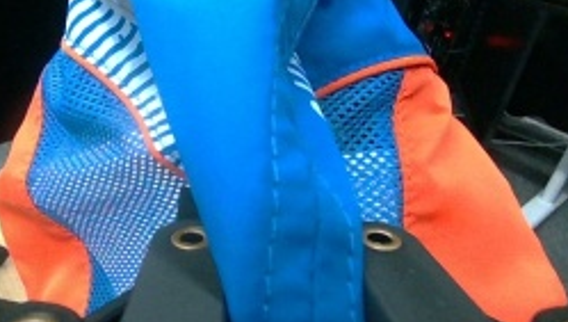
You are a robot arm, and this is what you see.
delta depth the spot at (521,199) vs the spot at (236,208)? Answer in a sentence.

The spot at (521,199) is farther by 1.76 m.

Determine whether the spot at (452,78) is positioned farther from the camera than the spot at (12,263).

Yes.

What depth would a depth sensor at the camera report for the spot at (546,215)? Tell me briefly.

Depth: 1.74 m.

Camera distance of the spot at (331,318)? Tell me briefly.

0.07 m.

Along the viewing direction, how far away is the spot at (516,37)? Answer in a sentence.

It's 1.67 m away.

